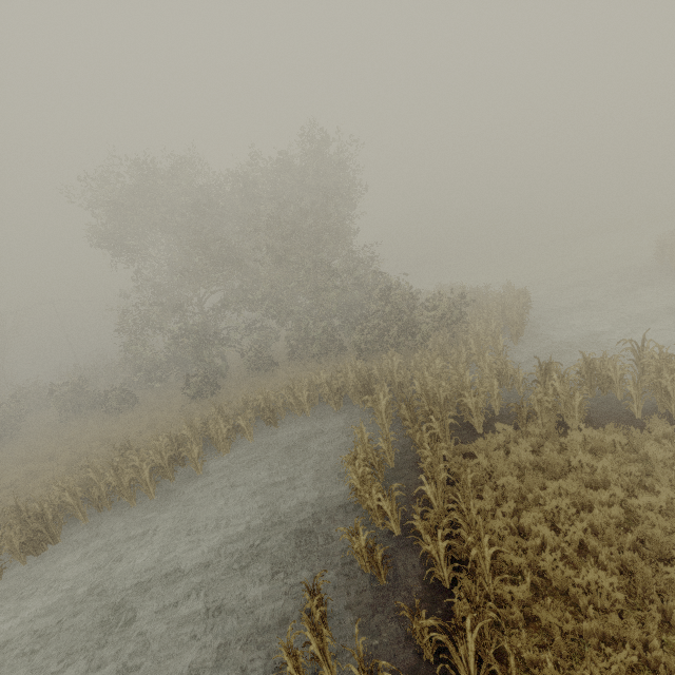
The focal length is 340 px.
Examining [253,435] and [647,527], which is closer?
[647,527]

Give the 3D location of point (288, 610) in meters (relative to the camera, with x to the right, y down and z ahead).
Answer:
(-1.07, 5.94, 7.36)

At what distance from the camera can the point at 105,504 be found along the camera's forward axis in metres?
13.0

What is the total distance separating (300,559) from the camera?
8570 millimetres

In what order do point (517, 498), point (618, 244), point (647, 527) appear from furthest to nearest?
point (618, 244) > point (517, 498) > point (647, 527)

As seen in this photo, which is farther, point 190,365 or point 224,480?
point 190,365

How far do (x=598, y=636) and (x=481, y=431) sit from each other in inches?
251

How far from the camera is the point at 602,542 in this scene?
662 cm

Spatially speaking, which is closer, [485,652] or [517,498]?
[485,652]

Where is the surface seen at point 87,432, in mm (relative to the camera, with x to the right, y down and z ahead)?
(-16630, 6337, 22406)

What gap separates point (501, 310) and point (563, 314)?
3.73m

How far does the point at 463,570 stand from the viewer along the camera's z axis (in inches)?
254

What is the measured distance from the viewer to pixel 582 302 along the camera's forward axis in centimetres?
2294

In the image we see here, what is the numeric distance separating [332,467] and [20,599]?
985cm

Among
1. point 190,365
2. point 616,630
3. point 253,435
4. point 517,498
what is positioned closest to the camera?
point 616,630

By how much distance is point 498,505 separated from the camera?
27.7ft

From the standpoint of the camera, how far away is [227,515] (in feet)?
36.3

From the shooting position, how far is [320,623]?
6879 millimetres

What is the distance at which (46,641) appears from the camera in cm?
828

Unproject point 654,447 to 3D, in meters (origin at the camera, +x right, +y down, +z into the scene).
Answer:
(7.64, 2.66, 8.13)

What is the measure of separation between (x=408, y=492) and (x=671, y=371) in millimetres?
8092
